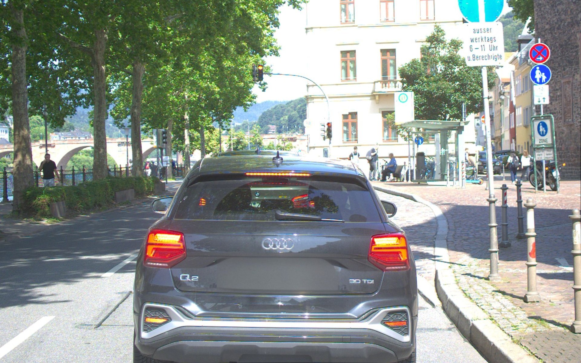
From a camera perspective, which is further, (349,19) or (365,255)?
(349,19)

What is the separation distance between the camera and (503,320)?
337 inches

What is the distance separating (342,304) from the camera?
606 cm

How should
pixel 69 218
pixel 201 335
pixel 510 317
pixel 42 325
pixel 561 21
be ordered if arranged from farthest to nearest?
pixel 561 21 > pixel 69 218 > pixel 42 325 > pixel 510 317 > pixel 201 335

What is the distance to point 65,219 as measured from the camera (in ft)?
88.2

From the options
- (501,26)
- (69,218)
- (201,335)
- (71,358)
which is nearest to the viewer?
(201,335)

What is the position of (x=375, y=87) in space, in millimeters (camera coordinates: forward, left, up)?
(69782, -5859, 6028)

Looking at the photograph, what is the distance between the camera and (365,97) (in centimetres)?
6987

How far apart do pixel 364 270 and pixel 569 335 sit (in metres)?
2.35

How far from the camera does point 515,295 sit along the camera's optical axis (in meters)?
9.65

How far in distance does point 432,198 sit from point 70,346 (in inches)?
832

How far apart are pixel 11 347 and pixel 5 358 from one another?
0.46 metres

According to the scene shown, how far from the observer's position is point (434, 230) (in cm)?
1868

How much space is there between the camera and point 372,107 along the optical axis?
6980cm

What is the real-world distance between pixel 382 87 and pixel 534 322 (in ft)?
203

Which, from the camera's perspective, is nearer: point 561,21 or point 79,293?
point 79,293

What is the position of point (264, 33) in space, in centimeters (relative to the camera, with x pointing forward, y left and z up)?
(4397, 105, 609)

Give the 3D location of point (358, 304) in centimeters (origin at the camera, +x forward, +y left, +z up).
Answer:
(610, -41, -74)

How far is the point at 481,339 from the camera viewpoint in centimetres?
837

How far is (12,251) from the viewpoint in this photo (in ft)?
58.4

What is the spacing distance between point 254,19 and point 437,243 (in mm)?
28586

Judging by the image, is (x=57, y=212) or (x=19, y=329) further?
(x=57, y=212)

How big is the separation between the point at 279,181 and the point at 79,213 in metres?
24.0
